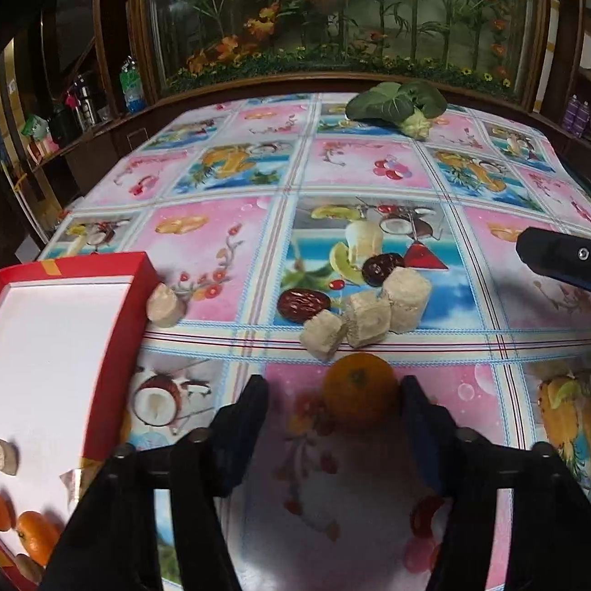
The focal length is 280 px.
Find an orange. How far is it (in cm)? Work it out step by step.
Pixel: (359, 390)
Endpoints: (322, 396), (397, 383)
Size in pixels = sqrt((397 - 322)^2 + (396 - 383)^2) = 76 px
True size: about 3.1 cm
Distance = focal length * true size / size in pixels = 280 * 3.1 / 76 = 11.4 cm
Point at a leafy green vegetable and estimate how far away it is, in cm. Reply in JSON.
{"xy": [395, 106], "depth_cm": 30.1}
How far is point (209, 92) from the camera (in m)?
0.853
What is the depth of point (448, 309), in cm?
15.8
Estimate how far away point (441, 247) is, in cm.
19.0
